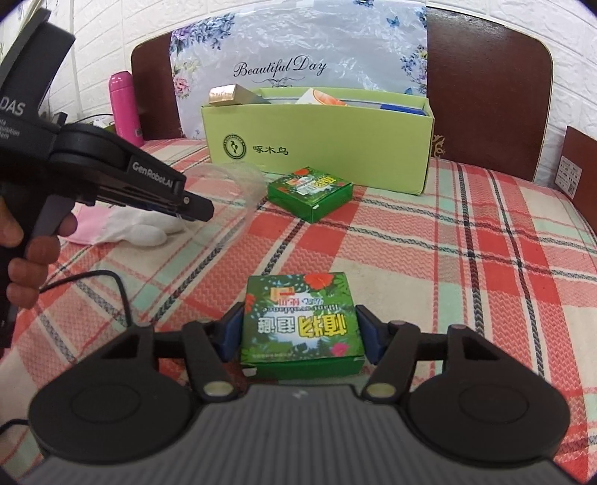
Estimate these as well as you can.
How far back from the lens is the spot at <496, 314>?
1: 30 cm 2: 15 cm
2
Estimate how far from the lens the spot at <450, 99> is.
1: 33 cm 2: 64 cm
1
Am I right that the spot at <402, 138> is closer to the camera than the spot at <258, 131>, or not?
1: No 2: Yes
2
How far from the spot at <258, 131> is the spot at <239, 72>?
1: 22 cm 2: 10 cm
1
